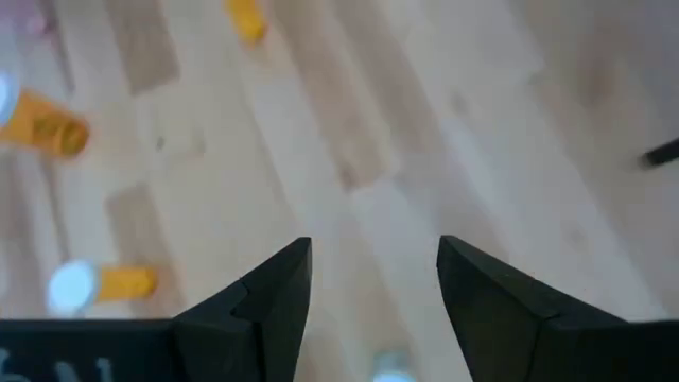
The distance from the fingertips to the white cap located at (74, 285) is 18cm.
